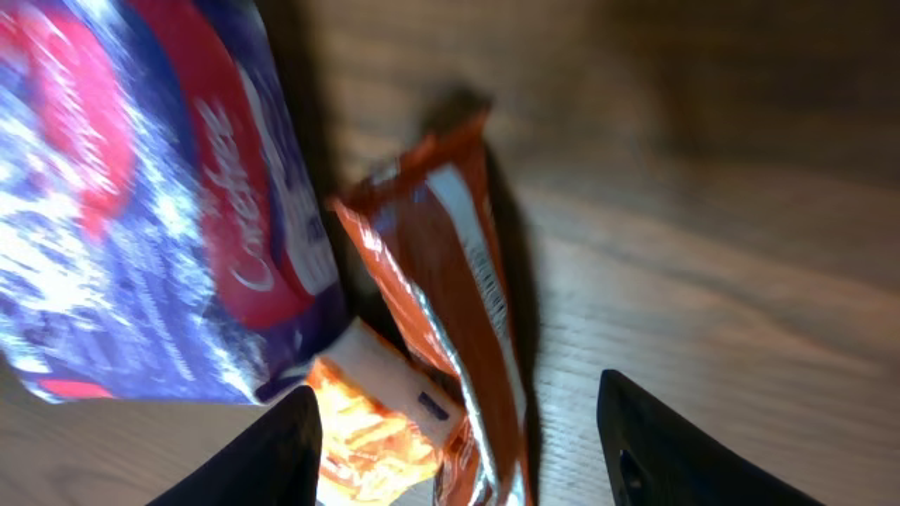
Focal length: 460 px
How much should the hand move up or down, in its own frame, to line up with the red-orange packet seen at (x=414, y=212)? Up: 30 mm
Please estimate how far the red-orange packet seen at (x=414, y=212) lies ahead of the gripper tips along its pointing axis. Around 42 mm
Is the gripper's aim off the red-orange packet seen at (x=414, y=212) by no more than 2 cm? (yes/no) No
